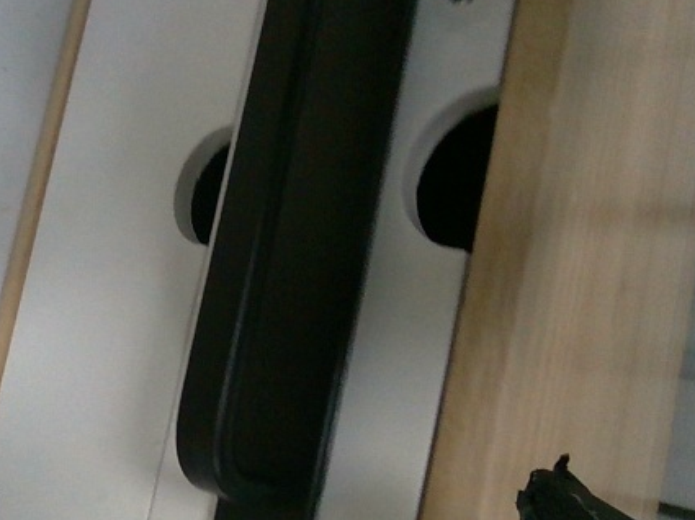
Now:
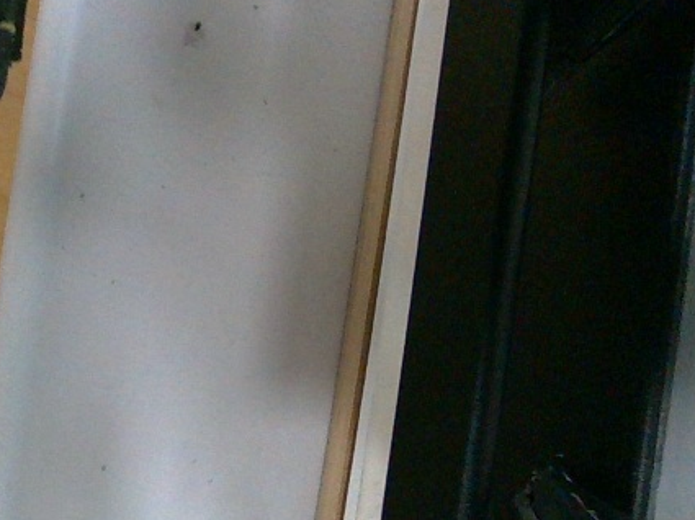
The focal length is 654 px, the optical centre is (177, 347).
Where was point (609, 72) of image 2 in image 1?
moved
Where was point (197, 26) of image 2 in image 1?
out of view
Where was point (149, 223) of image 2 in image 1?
out of view
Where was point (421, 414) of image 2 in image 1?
on the gripper
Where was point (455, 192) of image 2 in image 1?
on the gripper
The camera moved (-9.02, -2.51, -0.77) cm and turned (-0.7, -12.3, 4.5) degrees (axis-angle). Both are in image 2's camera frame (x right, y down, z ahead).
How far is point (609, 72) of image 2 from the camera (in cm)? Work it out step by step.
In image 1: it moved, so can't triangulate
Depth by eye ≈ 10.1 cm
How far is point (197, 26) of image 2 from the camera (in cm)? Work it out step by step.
In image 1: out of view, so can't triangulate
Depth by eye ≈ 26.6 cm
